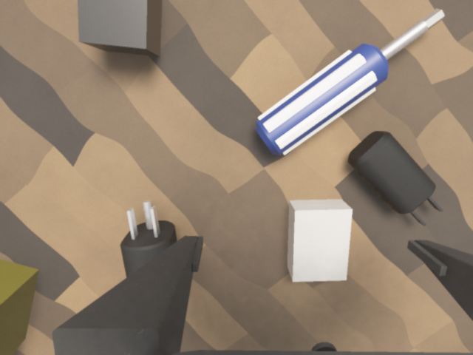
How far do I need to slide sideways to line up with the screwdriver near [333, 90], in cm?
It comes to 1.8 cm right.
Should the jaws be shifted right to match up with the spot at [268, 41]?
No
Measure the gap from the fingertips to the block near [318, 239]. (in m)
The gap is 0.047 m.
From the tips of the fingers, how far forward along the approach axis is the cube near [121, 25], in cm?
About 2.5 cm.
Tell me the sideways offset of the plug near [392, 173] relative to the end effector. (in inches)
About 2.2 in right.
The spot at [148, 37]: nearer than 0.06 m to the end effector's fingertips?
No
